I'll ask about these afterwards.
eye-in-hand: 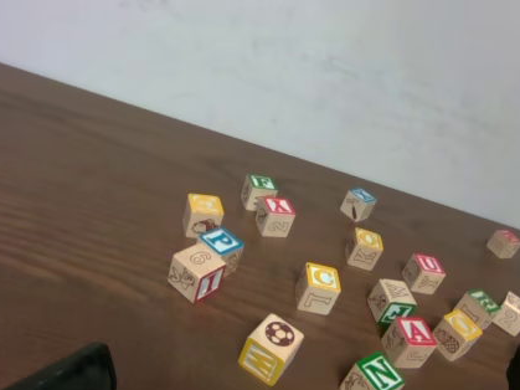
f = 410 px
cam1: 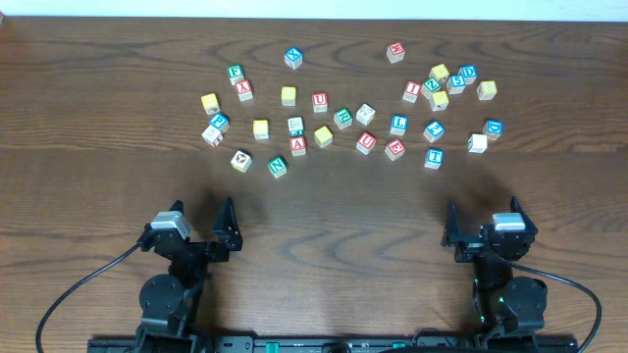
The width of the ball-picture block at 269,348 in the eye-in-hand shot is 0.032 m.
